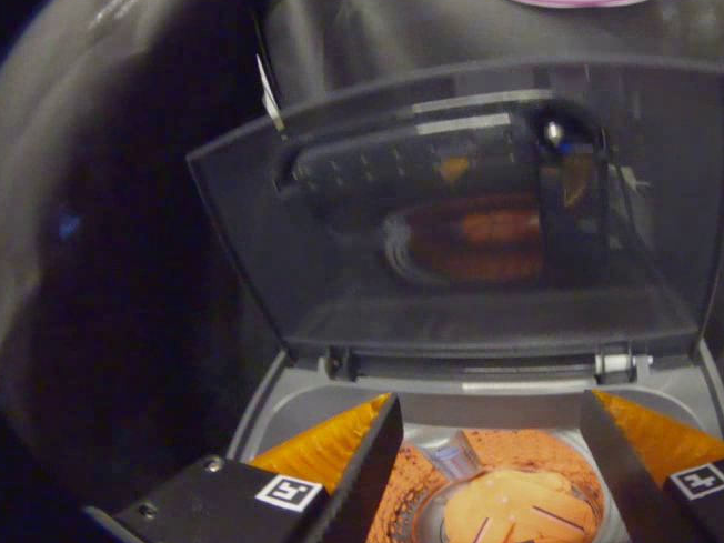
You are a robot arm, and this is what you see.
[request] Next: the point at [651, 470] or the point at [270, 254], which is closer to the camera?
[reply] The point at [651, 470]
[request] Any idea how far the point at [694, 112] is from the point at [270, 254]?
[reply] ~12 inches
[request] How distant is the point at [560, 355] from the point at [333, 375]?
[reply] ~8 inches
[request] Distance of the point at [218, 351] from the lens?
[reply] ~16 inches
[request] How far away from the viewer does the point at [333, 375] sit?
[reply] ~12 inches
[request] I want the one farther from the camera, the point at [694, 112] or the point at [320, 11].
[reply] The point at [320, 11]
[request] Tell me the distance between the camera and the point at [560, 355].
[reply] ~9 inches
